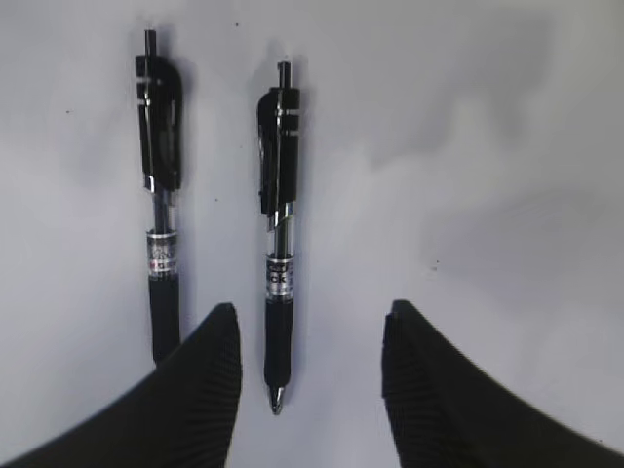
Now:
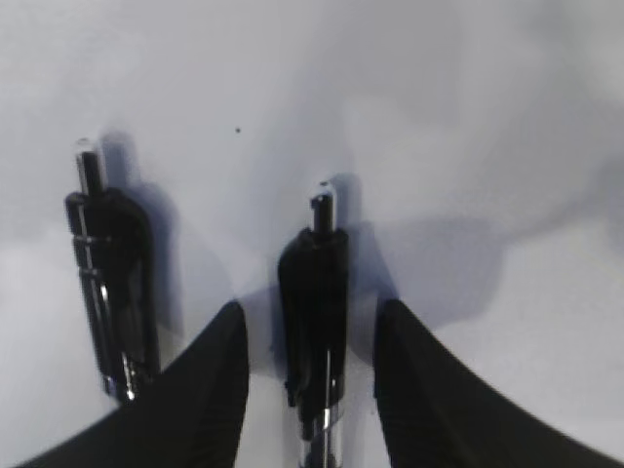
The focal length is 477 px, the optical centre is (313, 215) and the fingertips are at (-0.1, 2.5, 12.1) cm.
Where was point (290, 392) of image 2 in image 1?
[262, 199]
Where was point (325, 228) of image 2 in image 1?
[286, 83]
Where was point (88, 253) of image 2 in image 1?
[146, 88]
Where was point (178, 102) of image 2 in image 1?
out of view
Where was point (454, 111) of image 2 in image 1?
out of view
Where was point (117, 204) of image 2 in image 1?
[165, 61]
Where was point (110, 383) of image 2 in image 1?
[151, 180]
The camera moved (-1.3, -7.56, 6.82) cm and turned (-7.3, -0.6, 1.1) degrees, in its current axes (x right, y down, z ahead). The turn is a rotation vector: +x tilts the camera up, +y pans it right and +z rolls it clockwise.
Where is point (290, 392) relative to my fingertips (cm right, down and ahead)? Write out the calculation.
Same point in image 1: (262, 199)
Lens distortion: small
Without the rotation = (262, 199) rotated by (7.3, 0.6, -1.1) degrees = (266, 139)
Parallax in y = 139 - 392 = -253 px
Pixels from centre = 139 - 215 = -76 px
Depth = (focal length * move down - pixels from centre * move ahead) / parallax = (477 * (-7.56) - (-76) * 6.82) / (-253) = (-3606.12 - (-518.32)) / (-253) = -3087.8 / (-253) = 12.2 cm
Right of the camera = (x - centre x) * depth / focal length = (290 - 313) * 12.2 / 477 = -0.6 cm
Down from the camera = (y - centre y) * depth / focal length = (392 - 215) * 12.2 / 477 = 4.5 cm
Offset = (right, down, depth) - fingertips = (-0.6, 4.5, 12.2) - (-0.1, 2.5, 12.1) = (-0.5, 2.0, 0.1) cm
Between the fingers? no
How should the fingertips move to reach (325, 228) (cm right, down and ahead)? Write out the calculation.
Same point in image 1: (286, 83)
Lens distortion: small
Without the rotation = (286, 83) rotated by (7.3, 0.6, -1.1) degrees = (287, 15)
Parallax in y = 15 - 228 = -213 px
Pixels from centre = 15 - 215 = -200 px
Depth = (focal length * move down - pixels from centre * move ahead) / parallax = (477 * (-7.56) - (-200) * 6.82) / (-213) = (-3606.12 - (-1364)) / (-213) = -2242.12 / (-213) = 10.5 cm
Right of the camera = (x - centre x) * depth / focal length = (325 - 313) * 10.5 / 477 = 0.3 cm
Down from the camera = (y - centre y) * depth / focal length = (228 - 215) * 10.5 / 477 = 0.3 cm
Offset = (right, down, depth) - fingertips = (0.3, 0.3, 10.5) - (-0.1, 2.5, 12.1) = (0.4, -2.2, -1.6) cm
Between the fingers? no
